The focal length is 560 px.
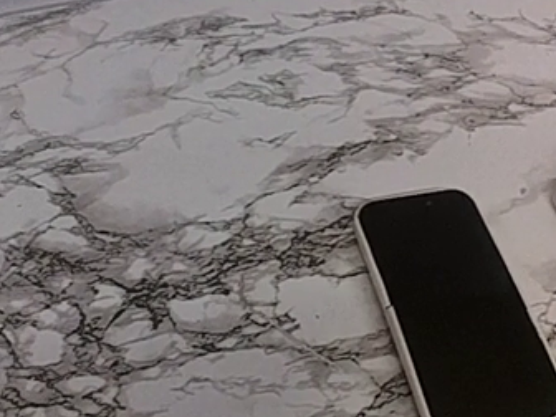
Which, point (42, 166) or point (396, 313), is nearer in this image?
point (396, 313)

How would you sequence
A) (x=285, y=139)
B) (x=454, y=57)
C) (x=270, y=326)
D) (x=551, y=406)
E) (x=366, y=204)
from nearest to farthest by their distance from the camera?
(x=551, y=406) < (x=270, y=326) < (x=366, y=204) < (x=285, y=139) < (x=454, y=57)

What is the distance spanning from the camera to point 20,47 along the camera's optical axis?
442mm

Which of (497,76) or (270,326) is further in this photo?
(497,76)

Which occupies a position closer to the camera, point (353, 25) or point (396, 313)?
point (396, 313)

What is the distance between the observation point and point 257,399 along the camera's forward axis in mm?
260

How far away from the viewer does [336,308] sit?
11.40 inches

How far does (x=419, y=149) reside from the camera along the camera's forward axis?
1.179ft

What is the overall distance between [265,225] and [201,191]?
0.048 m

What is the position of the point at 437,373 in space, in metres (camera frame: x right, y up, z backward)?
(0.075, -0.080, -0.252)

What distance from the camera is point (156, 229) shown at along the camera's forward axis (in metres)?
0.323

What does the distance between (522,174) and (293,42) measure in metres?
0.207

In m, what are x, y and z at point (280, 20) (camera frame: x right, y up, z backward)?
(-0.001, 0.157, -0.454)

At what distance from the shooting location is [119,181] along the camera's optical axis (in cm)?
34.7

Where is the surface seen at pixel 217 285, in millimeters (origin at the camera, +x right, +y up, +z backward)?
(-33, -41, -300)

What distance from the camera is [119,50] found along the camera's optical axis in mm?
432

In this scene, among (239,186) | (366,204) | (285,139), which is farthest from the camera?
(285,139)

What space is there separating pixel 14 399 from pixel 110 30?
31.2 centimetres

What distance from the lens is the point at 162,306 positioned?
0.292 metres

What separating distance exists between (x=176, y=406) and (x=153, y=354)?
3.0cm

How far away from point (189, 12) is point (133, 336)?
0.297 metres

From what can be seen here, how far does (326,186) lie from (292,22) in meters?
0.181

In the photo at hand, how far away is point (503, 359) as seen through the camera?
25.4 cm
